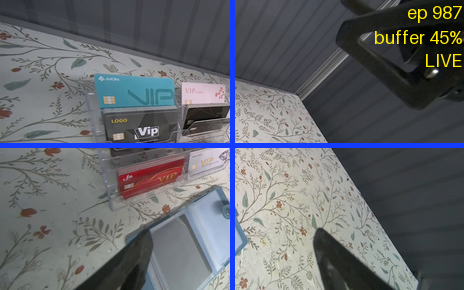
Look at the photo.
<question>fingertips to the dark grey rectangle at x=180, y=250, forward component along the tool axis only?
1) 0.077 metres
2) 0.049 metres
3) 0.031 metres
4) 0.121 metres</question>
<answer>1)</answer>
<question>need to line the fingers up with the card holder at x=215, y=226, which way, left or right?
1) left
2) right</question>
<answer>1)</answer>
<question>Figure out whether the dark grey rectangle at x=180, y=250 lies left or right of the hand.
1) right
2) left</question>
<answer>2)</answer>
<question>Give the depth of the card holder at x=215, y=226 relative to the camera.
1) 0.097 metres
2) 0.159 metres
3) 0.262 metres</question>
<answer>3)</answer>
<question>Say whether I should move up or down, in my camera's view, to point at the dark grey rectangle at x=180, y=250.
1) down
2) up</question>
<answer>1)</answer>
